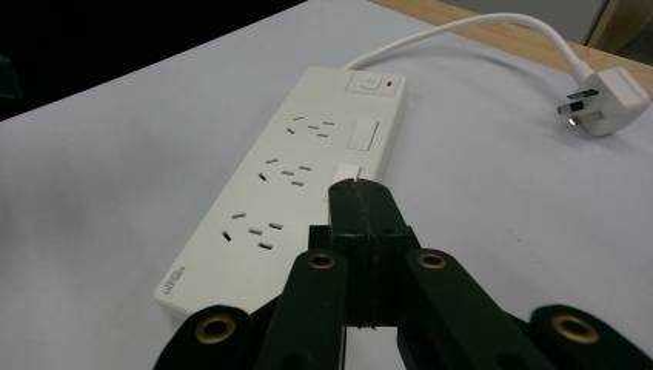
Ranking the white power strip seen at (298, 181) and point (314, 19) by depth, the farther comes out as point (314, 19).
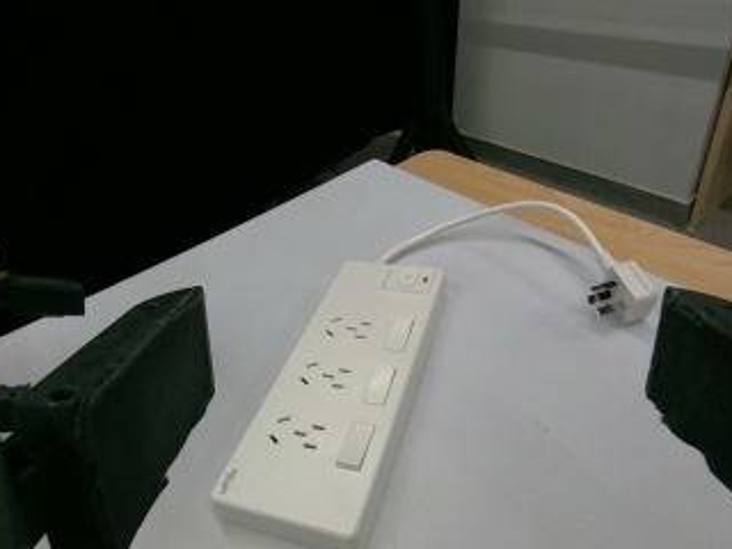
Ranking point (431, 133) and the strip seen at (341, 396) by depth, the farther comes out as point (431, 133).
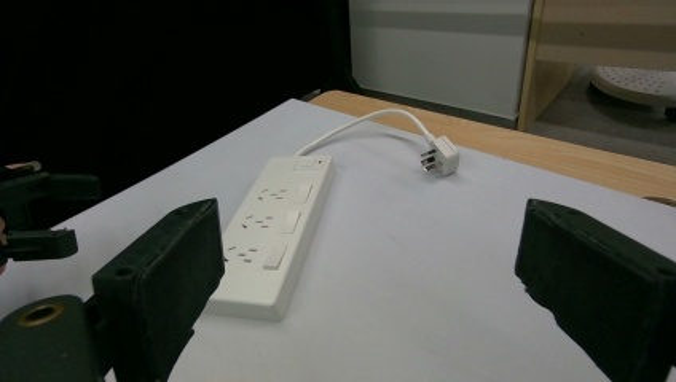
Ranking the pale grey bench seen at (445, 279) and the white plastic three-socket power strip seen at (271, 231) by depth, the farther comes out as the white plastic three-socket power strip.
